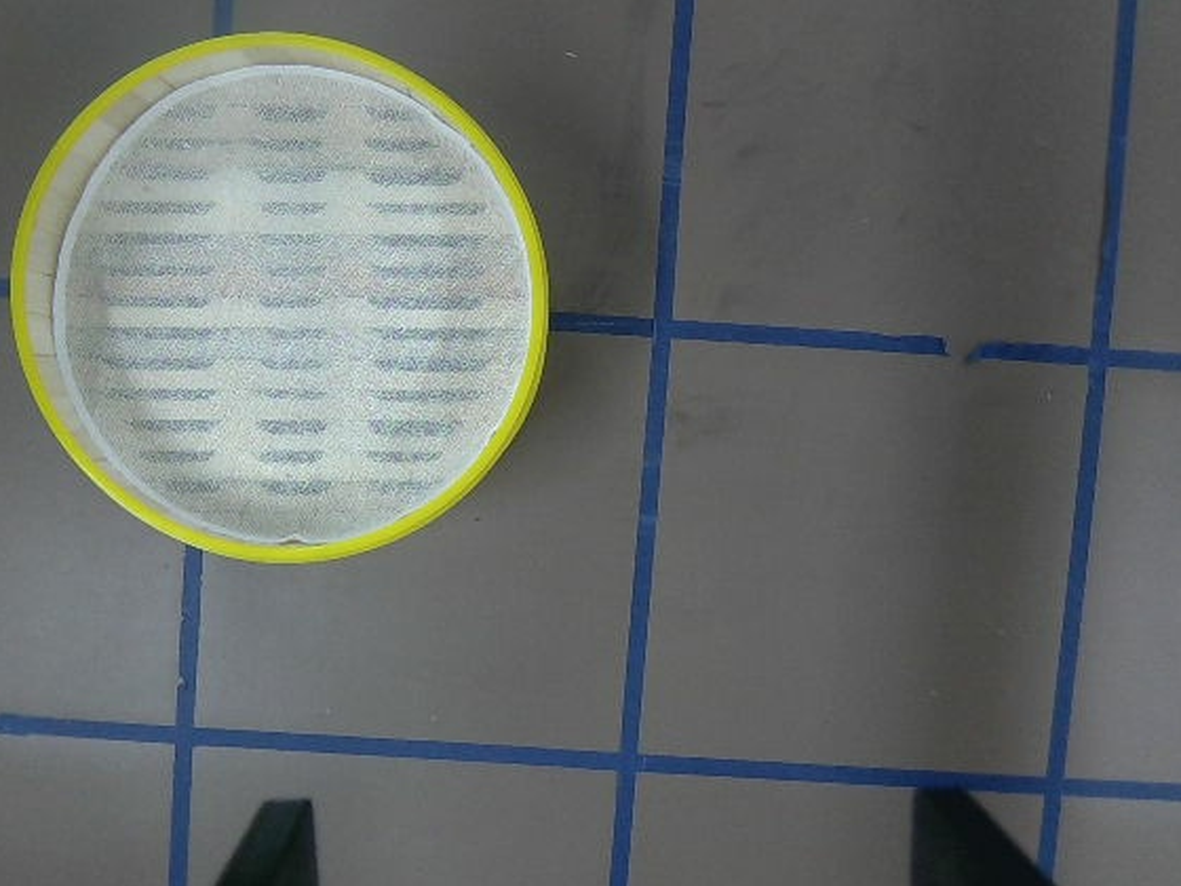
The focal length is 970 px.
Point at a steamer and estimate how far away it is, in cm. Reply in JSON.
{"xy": [275, 551], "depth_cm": 42.7}
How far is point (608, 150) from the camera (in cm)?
51.9
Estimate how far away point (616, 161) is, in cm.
52.0
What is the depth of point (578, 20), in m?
0.515
